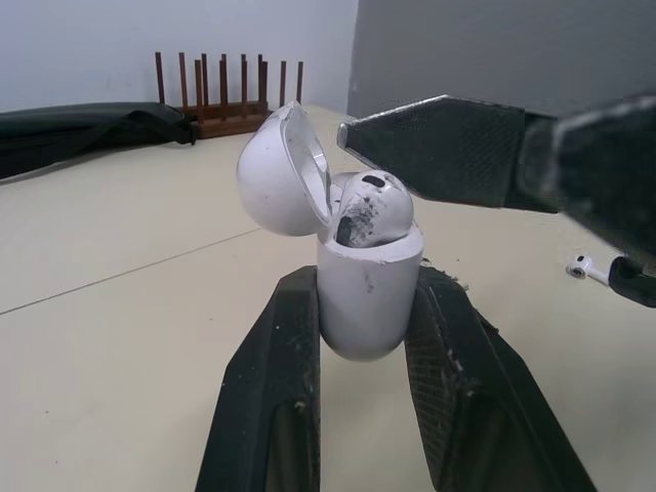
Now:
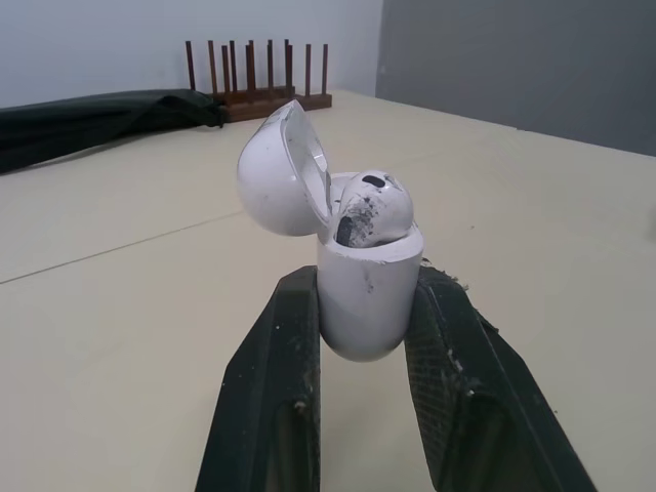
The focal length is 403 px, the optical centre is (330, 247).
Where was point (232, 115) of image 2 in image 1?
[204, 131]
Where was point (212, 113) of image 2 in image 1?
[183, 129]
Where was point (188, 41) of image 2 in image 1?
[157, 52]
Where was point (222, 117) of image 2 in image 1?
[194, 133]
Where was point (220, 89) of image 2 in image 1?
[191, 104]
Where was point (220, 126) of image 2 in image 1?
[192, 143]
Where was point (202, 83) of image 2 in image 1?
[172, 97]
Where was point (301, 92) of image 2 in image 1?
[275, 109]
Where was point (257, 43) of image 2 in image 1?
[230, 57]
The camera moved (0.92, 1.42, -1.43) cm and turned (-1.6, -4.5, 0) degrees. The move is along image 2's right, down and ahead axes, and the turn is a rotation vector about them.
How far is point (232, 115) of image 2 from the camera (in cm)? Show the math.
Match in image 1: (204, 131)
Lens distortion: small
Without the rotation = (204, 131) rotated by (1.6, 4.5, 0) degrees = (237, 121)
Shift in y = 121 - 115 = 6 px, too small to triangulate
Estimated depth ≈ 57.7 cm
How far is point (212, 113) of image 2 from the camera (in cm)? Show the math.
Match in image 1: (183, 129)
Lens distortion: small
Without the rotation = (183, 129) rotated by (1.6, 4.5, 0) degrees = (217, 120)
Shift in y = 120 - 113 = 7 px, too small to triangulate
Estimated depth ≈ 54.8 cm
